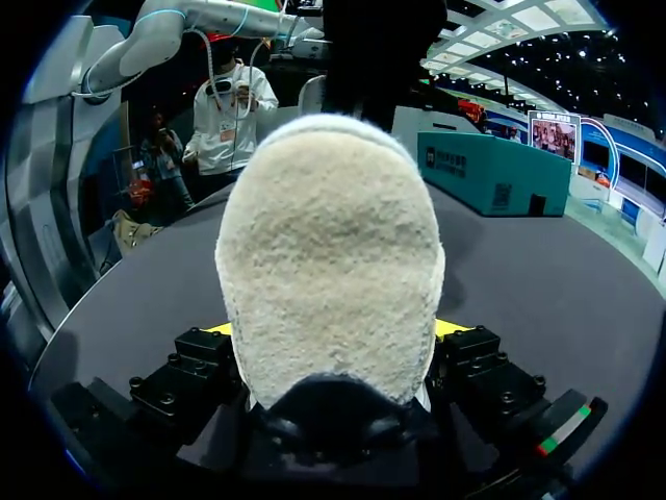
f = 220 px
Is the surface at [328, 169] nearer the camera than the surface at [148, 210] is?
a) No
b) Yes

b

Assess if the surface at [450, 330] is at a larger distance from the camera than the surface at [309, 140].
a) No
b) Yes

b

Estimate the distance between the camera and the surface at [185, 361].
a) 35mm
b) 21mm
c) 58mm
d) 97mm

c

Quick one: depth of the surface at [163, 310]?
a) 279mm
b) 81mm
c) 150mm
d) 517mm

c

How far off is the surface at [403, 210] from whoever took this picture?
a) 53mm
b) 103mm

a

